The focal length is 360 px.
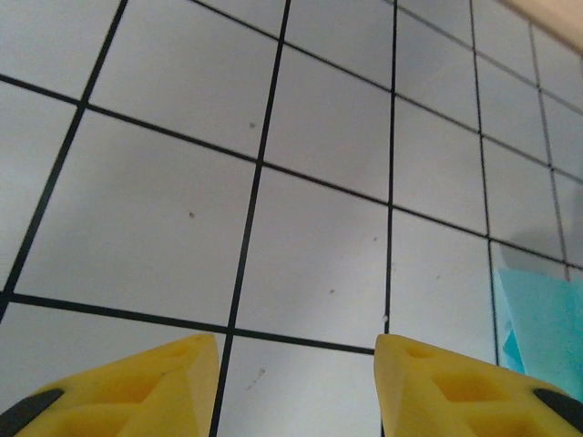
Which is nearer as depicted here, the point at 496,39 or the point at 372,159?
the point at 372,159

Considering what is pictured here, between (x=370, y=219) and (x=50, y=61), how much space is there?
0.206 metres

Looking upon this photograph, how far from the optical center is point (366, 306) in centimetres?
22.4

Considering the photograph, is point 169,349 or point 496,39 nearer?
point 169,349

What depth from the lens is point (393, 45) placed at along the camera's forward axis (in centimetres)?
30.9

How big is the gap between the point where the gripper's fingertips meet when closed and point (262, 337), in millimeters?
104

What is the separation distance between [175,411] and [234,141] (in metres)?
0.176

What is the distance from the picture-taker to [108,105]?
0.192 m

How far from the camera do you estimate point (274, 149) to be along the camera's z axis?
0.749 ft

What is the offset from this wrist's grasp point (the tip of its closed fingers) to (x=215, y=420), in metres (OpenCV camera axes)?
(-0.037, 0.062, 0.078)

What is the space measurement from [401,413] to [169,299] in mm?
133

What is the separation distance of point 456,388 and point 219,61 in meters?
0.222

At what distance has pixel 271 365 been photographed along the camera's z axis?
0.190 m

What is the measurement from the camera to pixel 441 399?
6.2cm

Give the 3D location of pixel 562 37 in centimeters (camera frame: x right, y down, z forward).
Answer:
(35.0, -23.5, 45.9)

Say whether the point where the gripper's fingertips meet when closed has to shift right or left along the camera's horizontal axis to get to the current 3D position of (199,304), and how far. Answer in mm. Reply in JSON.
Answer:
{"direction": "left", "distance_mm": 48}

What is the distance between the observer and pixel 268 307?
19.8cm

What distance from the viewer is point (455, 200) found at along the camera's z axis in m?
0.286

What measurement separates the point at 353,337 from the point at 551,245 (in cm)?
23.3

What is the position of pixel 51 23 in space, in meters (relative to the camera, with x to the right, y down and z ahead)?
(-0.128, -0.106, 0.191)

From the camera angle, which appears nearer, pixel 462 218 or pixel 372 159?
pixel 372 159

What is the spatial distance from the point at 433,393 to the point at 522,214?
1.038ft

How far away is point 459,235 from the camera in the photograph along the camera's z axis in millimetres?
277

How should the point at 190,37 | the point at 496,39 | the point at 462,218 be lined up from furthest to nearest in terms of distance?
the point at 496,39, the point at 462,218, the point at 190,37

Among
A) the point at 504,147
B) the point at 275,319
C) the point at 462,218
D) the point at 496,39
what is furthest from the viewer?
the point at 496,39

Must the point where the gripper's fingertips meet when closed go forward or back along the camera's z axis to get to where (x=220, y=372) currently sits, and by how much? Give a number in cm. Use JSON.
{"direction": "forward", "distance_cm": 8.5}

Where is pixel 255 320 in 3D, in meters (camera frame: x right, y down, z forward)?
(-0.018, 0.054, 0.193)
